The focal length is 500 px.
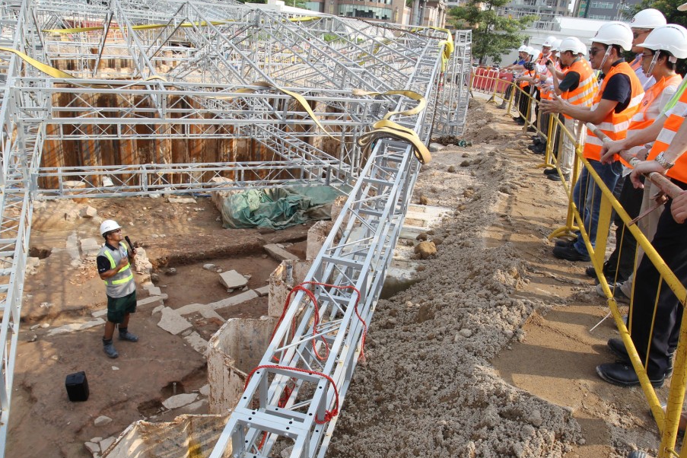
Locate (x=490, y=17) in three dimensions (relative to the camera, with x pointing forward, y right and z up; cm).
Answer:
(2694, 808, 1165)

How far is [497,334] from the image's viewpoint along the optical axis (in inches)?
175

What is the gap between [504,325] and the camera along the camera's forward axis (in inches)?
180

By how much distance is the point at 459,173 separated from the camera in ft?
36.8

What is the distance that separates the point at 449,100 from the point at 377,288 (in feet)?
37.7

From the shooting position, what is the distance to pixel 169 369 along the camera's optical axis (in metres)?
6.91

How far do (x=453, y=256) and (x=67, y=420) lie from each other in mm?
5149

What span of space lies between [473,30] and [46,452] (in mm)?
27976

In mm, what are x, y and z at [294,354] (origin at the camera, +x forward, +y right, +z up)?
(3643, -355, -922)

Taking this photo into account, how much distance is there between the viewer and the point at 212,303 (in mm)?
8890

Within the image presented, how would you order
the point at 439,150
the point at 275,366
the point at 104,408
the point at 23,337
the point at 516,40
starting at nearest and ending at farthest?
the point at 275,366, the point at 104,408, the point at 23,337, the point at 439,150, the point at 516,40

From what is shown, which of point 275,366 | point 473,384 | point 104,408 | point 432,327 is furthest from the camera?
point 104,408

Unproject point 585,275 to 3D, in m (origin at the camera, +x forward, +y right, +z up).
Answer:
(5.45, 2.70, -0.52)

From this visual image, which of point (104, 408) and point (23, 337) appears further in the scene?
point (23, 337)

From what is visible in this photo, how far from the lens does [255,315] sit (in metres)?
8.59

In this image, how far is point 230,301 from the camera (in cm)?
900

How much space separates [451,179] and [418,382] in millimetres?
6938

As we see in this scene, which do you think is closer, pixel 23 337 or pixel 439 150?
pixel 23 337

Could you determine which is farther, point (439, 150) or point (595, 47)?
point (439, 150)

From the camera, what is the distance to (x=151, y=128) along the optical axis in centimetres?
1370

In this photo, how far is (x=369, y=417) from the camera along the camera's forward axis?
4.37 m

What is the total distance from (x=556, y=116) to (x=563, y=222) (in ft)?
6.33

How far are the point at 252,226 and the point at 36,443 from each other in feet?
24.3
